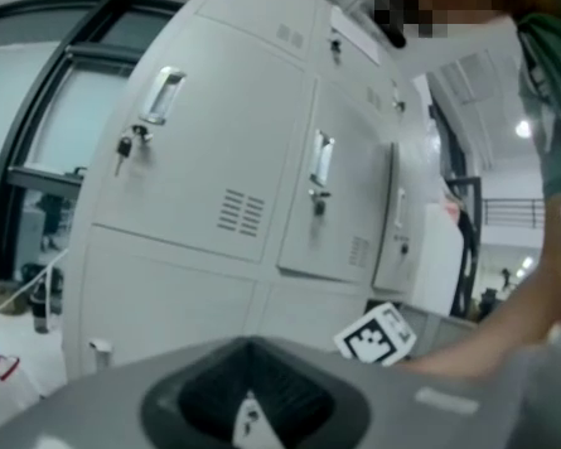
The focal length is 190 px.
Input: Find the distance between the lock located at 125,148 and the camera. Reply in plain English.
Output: That's 178 millimeters.
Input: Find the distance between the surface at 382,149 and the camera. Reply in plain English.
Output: That's 490 millimeters.
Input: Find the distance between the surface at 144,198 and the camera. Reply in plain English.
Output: That's 217 millimeters.
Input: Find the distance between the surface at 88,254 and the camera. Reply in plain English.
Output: That's 174 millimeters.
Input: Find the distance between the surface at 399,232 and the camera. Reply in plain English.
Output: That's 495 millimeters.
